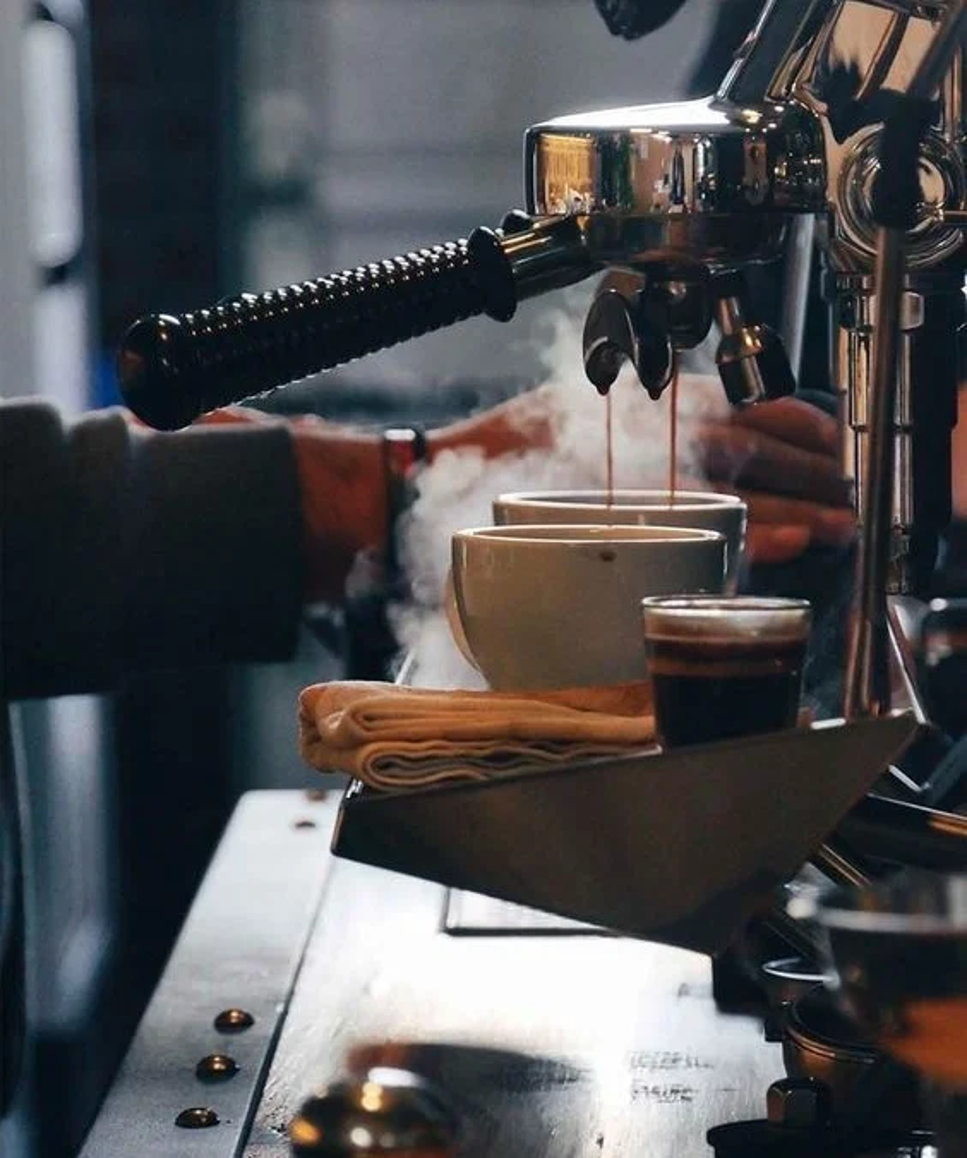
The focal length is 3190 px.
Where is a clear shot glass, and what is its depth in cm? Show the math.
Pixel: (724, 664)
Endpoints: (654, 683), (808, 640)
Size in pixels = √((808 - 654)² + (683 - 640)²) = 160 px
True size ≈ 5.1 cm
Distance = focal length × true size / size in pixels = 3190 × 5.1 / 160 = 101.7 cm
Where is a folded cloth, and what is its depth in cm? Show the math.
Pixel: (463, 729)
Endpoints: (302, 736), (652, 723)
Size in pixels = √((652 - 302)² + (736 - 723)²) = 350 px
True size ≈ 11.7 cm
Distance = focal length × true size / size in pixels = 3190 × 11.7 / 350 = 106.6 cm
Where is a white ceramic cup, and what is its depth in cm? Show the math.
Pixel: (568, 597)
Endpoints: (451, 625), (722, 563)
Size in pixels = √((722 - 451)² + (625 - 563)²) = 278 px
True size ≈ 10.3 cm
Distance = focal length × true size / size in pixels = 3190 × 10.3 / 278 = 118.2 cm
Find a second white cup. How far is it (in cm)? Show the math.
Pixel: (635, 513)
Endpoints: (494, 500), (744, 525)
Size in pixels = √((744 - 494)² + (525 - 500)²) = 251 px
True size ≈ 10.3 cm
Distance = focal length × true size / size in pixels = 3190 × 10.3 / 251 = 130.9 cm
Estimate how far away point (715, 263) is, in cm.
109.0
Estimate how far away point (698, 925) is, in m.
0.973
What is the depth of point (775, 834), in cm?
96.2
